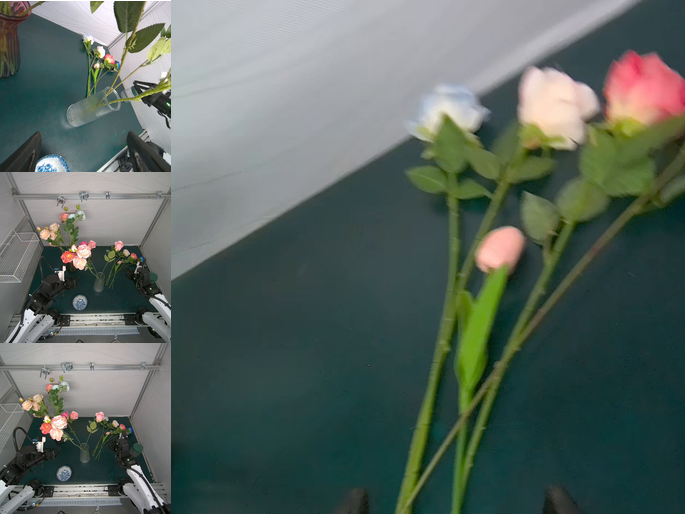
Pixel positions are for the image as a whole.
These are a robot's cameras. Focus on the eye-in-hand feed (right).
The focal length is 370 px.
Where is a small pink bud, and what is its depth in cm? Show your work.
Position in the image: (500, 247)
Edges: (488, 273), (512, 227)
Size in the image = sqrt((512 - 488)^2 + (273 - 227)^2) = 52 px
Actual size ≈ 4.8 cm
Distance = focal length * actual size / size in the image = 370 * 4.8 / 52 = 34.2 cm
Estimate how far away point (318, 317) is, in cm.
43.1
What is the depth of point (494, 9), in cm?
43.8
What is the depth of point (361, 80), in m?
0.48
